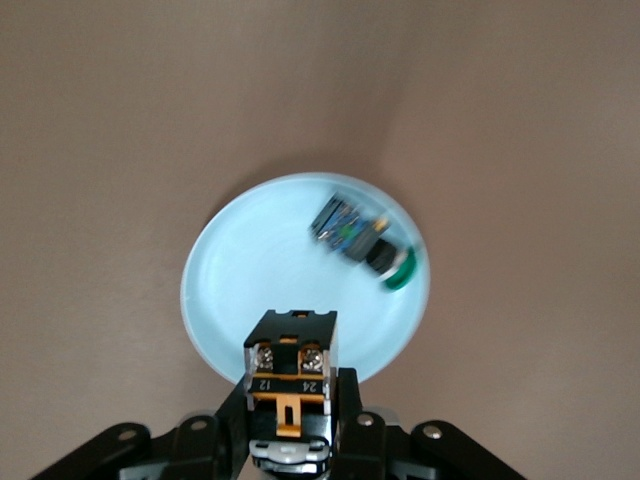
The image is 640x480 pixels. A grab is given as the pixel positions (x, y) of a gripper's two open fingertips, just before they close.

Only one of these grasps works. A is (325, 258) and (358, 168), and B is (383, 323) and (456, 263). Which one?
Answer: A

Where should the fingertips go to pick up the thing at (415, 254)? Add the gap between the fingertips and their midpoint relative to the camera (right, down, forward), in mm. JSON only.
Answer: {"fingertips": [[346, 272], [431, 247]], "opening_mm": 70, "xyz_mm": [52, 12, 304]}

